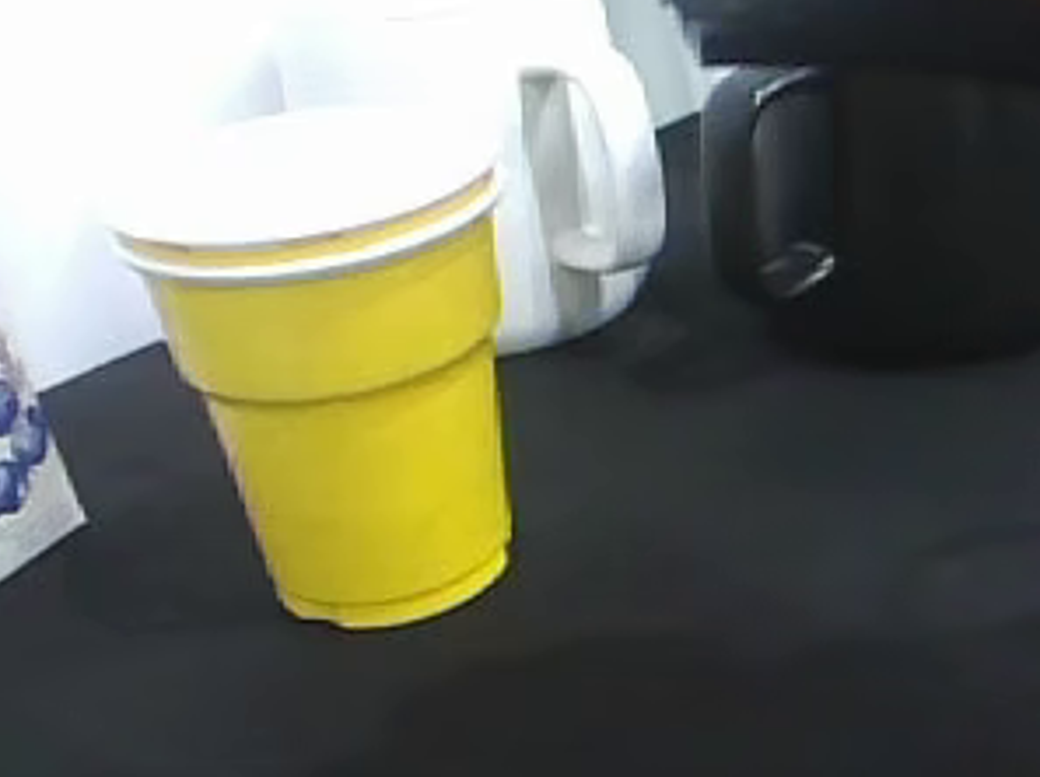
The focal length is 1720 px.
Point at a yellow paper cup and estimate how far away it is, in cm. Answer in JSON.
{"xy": [351, 372], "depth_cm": 30.1}
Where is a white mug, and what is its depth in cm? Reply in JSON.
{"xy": [558, 127], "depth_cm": 41.8}
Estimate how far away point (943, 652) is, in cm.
29.9
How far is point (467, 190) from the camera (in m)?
0.301
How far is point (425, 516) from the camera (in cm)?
32.3
